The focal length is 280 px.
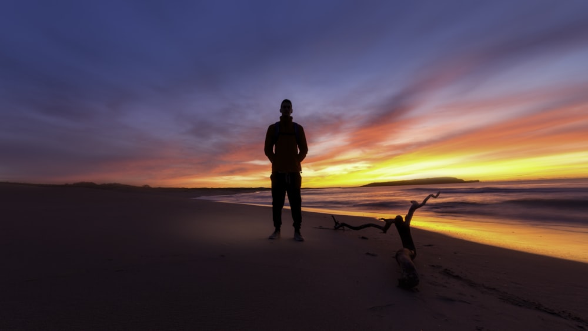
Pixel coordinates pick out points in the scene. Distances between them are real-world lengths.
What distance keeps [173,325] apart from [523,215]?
505 inches

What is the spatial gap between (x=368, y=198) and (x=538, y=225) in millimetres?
13816

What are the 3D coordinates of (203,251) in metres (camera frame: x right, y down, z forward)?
(-0.97, 0.93, 2.96)

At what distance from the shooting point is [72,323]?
140 cm

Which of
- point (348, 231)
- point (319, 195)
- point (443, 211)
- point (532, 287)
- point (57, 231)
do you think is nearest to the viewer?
point (532, 287)

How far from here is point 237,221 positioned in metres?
5.84

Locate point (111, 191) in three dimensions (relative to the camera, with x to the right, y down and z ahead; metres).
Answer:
(-8.73, 1.24, 13.24)

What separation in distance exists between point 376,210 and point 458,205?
15.1ft

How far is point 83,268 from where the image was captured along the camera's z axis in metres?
2.22

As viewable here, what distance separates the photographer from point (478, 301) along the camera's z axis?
2059mm

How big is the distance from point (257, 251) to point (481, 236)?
4.77 metres

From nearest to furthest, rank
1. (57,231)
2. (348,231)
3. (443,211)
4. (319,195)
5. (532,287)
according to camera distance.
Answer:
(532,287)
(57,231)
(348,231)
(443,211)
(319,195)

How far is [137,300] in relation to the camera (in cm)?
171

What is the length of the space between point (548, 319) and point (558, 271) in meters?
1.60

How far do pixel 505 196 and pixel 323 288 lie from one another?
65.2 feet

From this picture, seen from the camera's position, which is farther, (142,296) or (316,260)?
(316,260)

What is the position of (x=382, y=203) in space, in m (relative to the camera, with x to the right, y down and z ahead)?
(5.34, 2.27, 16.70)

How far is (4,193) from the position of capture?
7.75 m

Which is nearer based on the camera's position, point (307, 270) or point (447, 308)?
point (447, 308)

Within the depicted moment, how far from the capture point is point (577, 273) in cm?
290

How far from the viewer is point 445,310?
1878mm

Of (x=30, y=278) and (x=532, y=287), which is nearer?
(x=30, y=278)

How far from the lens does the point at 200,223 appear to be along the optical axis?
523 centimetres
